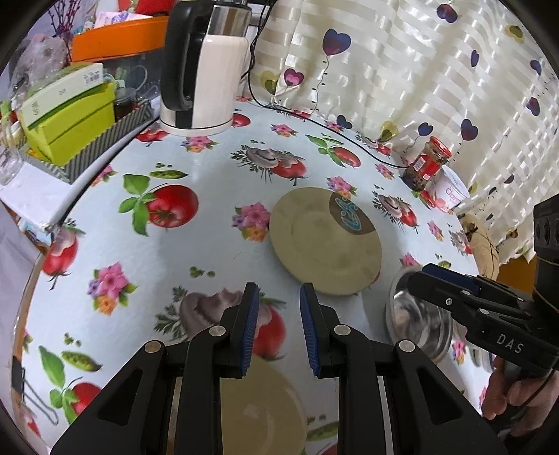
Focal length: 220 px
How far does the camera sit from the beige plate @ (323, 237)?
26.2 cm, roughly.
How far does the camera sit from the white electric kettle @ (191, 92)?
25.1 cm, roughly.
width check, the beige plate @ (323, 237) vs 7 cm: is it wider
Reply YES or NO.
YES
